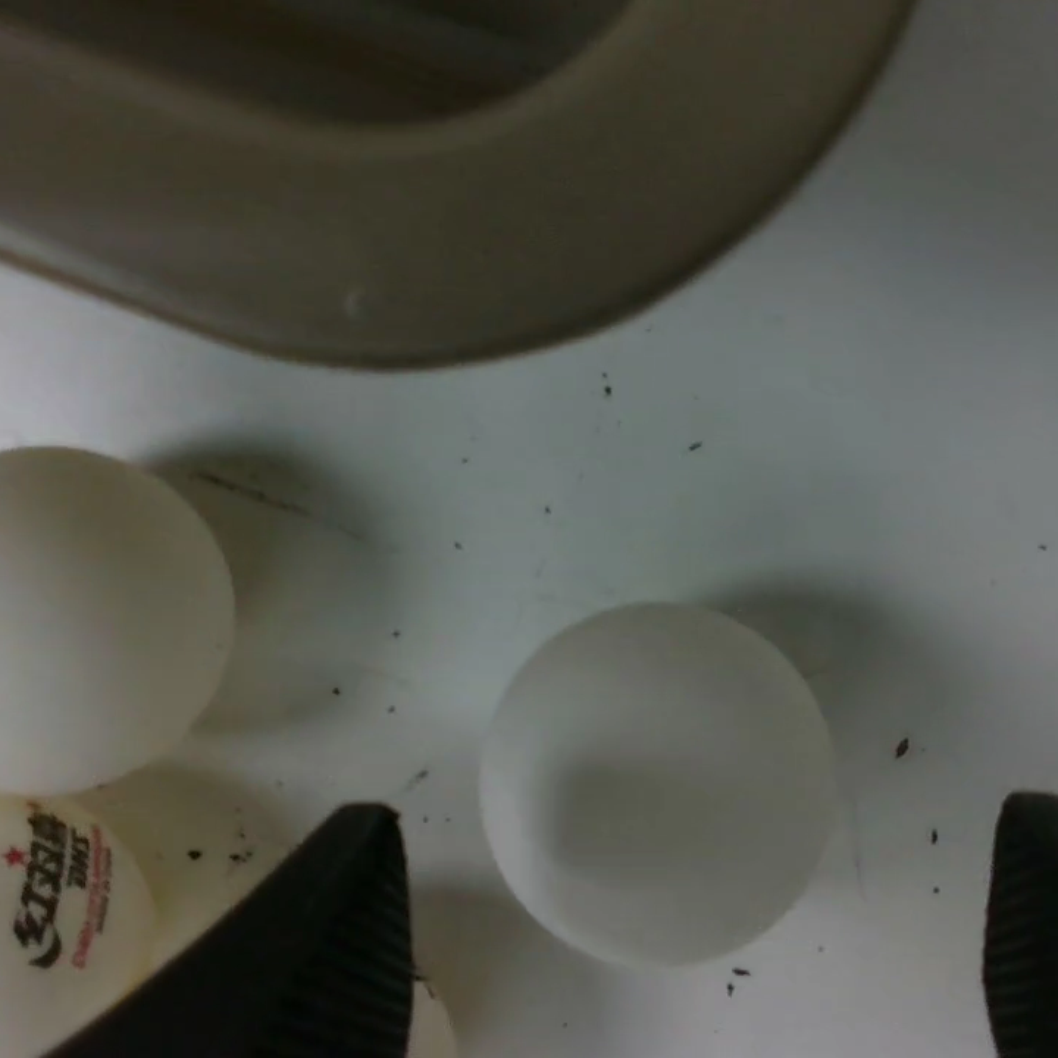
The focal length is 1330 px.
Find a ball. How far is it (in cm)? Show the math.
Pixel: (41, 592)
Opposite edges: (43, 448), (43, 792)
Span in pixels = 792 - 448 = 344 px
Actual span ≈ 3.8 cm
Depth = focal length · actual span / span in pixels = 1330 · 3.8 / 344 = 14.7 cm
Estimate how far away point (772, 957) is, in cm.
17.3
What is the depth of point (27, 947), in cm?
14.7
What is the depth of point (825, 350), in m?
0.167
